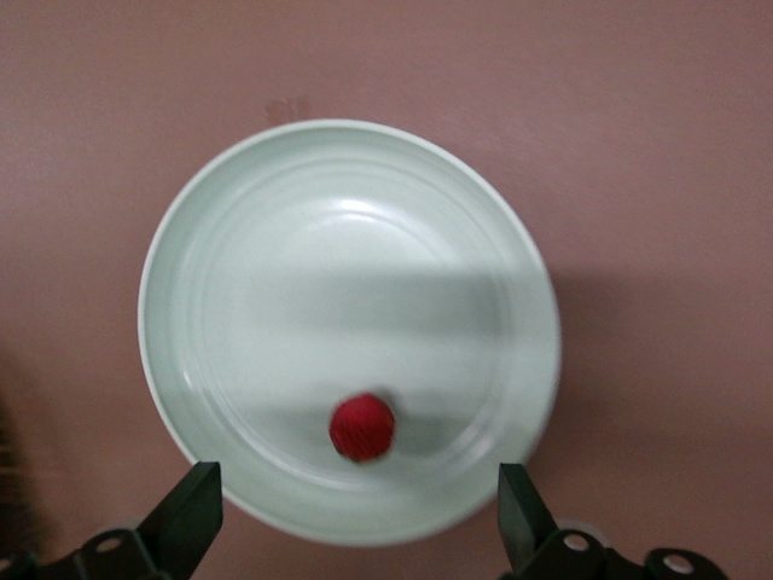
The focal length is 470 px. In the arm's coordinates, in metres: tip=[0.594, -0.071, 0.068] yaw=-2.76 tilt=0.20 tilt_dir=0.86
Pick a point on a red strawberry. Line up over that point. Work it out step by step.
Red strawberry: at (364, 419)
Going straight down, the gripper lands at: (394, 396)
Error right in the image: about -0.012 m
Error up in the image: about -0.007 m
Image right, in the arm's axes = (cos(yaw), sin(yaw)) = (cos(-2.76), sin(-2.76)) = (-0.928, -0.372)
Image up, in the arm's axes = (-sin(yaw), cos(yaw)) = (0.372, -0.928)
Move = error right * image right + error up * image up = -0.012 * (-0.928, -0.372) + (-0.007) * (0.372, -0.928) = (0.009, 0.011) m
Target = tip + move = (0.594, -0.071) + (0.009, 0.011) = (0.603, -0.060) m
Length of the move = sqrt(0.009^2 + 0.011^2) = 0.014 m
Lined up before moving (within 0.02 m)? 0.014 < 0.02, so yes
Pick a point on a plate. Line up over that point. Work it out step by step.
Plate: at (336, 260)
Going straight down, the gripper lands at: (394, 396)
Error right in the image: about -0.028 m
Error up in the image: about 0.067 m
Image right, in the arm's axes = (cos(yaw), sin(yaw)) = (cos(-2.76), sin(-2.76)) = (-0.928, -0.372)
Image up, in the arm's axes = (-sin(yaw), cos(yaw)) = (0.372, -0.928)
Move = error right * image right + error up * image up = -0.028 * (-0.928, -0.372) + 0.067 * (0.372, -0.928) = (0.051, -0.052) m
Target = tip + move = (0.594, -0.071) + (0.051, -0.052) = (0.645, -0.123) m
Length of the move = sqrt(0.051^2 + (-0.052)^2) = 0.073 m
Lined up before moving (within 0.02 m)? 0.073 >= 0.02, so no
